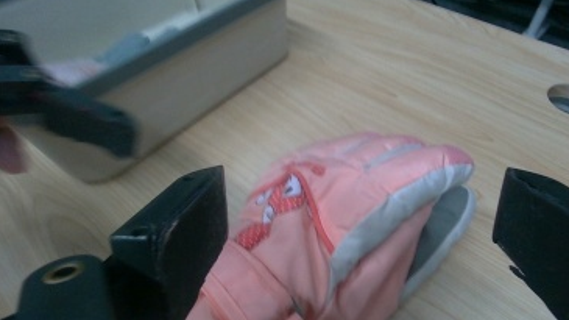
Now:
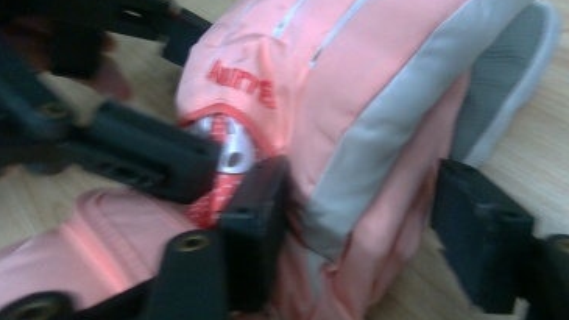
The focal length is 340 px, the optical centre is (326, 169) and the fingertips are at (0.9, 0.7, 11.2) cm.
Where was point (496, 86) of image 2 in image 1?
[442, 228]
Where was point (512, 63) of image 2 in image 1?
[450, 215]
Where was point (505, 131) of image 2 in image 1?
[445, 257]
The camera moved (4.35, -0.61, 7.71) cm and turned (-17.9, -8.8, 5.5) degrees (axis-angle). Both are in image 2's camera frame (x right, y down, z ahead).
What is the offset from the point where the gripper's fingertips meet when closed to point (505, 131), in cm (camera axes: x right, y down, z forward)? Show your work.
In image 1: (445, 257)
Lens distortion: small
Without the rotation = (445, 257) rotated by (17.9, 8.8, -5.5) degrees = (507, 136)
Parallax in y = 136 − 131 = 5 px, too small to triangulate
Estimated depth ≈ 14.4 cm
Right of the camera = (x − centre x) × depth ÷ focal length = (505 − 326) × 14.4 ÷ 340 = 7.6 cm
Down from the camera = (y − centre y) × depth ÷ focal length = (131 − 169) × 14.4 ÷ 340 = -1.6 cm
From the fingertips = (right, down, depth) − fingertips = (7.6, -1.6, 14.4) − (0.9, 0.7, 11.2) = (6.7, -2.3, 3.2) cm
Between the fingers? no
